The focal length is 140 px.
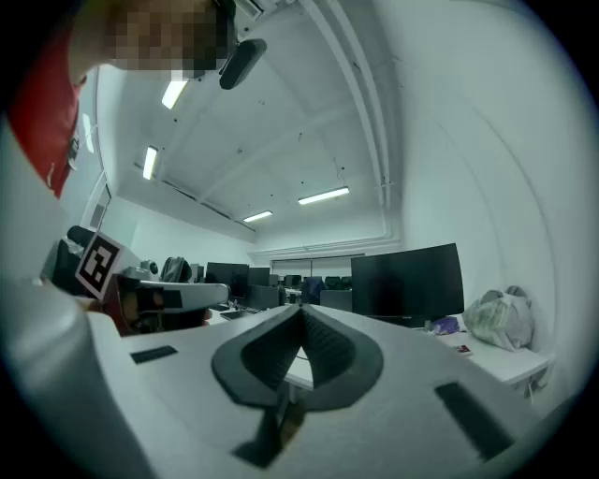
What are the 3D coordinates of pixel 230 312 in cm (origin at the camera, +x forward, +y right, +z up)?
(110.1, -63.5, -68.4)

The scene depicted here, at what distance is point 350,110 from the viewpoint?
1686 millimetres

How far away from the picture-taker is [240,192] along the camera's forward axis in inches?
154.43

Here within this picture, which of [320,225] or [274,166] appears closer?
[274,166]

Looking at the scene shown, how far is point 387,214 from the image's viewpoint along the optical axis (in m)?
3.280

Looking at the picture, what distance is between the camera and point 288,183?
3.562m

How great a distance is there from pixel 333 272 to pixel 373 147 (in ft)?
11.740

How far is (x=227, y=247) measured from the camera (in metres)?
4.849

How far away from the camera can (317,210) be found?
4.516m

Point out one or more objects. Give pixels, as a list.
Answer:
- white bag (501,318)

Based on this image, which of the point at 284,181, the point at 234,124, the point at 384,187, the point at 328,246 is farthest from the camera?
the point at 328,246

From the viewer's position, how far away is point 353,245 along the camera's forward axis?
3813 mm

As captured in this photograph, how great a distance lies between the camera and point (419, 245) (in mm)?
1821

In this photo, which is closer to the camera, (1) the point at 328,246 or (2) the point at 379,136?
(2) the point at 379,136

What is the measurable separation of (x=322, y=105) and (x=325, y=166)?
1.356 meters

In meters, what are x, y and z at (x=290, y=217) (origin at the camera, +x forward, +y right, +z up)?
(5.100, -0.398, 0.673)

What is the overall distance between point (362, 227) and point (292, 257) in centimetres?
262.0

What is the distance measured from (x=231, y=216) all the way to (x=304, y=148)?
395.2cm
